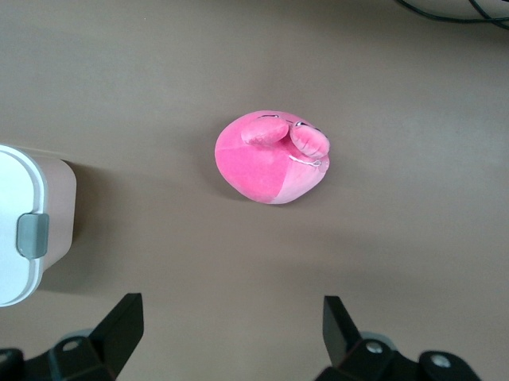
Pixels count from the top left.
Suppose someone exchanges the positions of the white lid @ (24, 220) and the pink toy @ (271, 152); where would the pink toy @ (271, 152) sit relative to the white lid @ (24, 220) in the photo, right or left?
Left.
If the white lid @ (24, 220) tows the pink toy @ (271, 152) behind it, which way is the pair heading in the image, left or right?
Left.
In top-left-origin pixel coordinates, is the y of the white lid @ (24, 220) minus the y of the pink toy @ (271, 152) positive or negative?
Positive.
